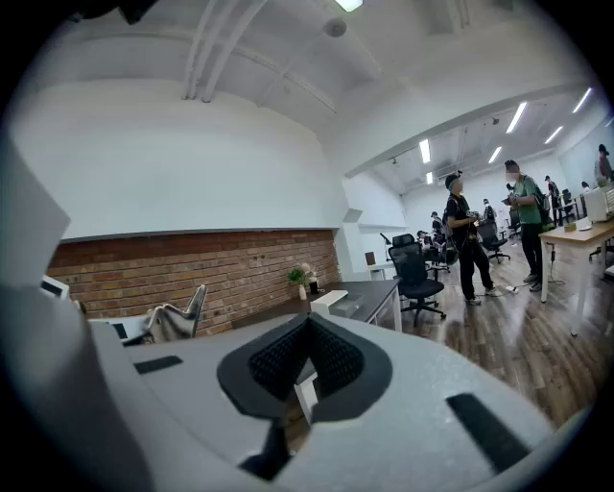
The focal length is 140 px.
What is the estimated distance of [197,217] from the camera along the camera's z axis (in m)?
0.836

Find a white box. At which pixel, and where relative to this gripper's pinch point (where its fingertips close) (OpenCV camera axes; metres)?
[326,298], offset (0.130, 0.329, 0.824)

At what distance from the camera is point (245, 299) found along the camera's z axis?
105.6cm

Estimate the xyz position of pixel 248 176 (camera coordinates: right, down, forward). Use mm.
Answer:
(-524, -575, 1168)

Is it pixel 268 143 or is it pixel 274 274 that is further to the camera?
pixel 268 143

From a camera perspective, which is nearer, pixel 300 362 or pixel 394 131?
pixel 300 362

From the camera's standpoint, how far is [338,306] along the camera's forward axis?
0.844 meters

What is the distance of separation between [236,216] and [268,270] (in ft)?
1.750

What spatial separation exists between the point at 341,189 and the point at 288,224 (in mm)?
968

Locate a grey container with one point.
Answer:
(346, 306)

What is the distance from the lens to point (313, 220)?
5.220ft

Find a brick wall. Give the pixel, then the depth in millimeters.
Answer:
(191,269), 846 millimeters

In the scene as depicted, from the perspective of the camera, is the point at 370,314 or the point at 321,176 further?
the point at 321,176

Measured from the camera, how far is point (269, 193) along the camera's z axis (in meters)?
1.275

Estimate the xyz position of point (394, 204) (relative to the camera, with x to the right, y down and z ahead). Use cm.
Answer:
(300.8, -129.4, 453.0)

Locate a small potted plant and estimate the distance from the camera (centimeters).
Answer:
(295, 275), 124.3 centimeters

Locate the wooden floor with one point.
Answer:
(518,336)

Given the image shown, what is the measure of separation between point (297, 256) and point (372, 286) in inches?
31.25

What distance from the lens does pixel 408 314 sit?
5.745 feet

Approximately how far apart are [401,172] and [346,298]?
464.7 centimetres

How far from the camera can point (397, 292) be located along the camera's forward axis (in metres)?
1.165

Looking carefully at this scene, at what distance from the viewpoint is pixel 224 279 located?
987 millimetres

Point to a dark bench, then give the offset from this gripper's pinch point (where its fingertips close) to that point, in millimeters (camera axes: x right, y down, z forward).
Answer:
[379, 287], offset (606, 338, 1013)
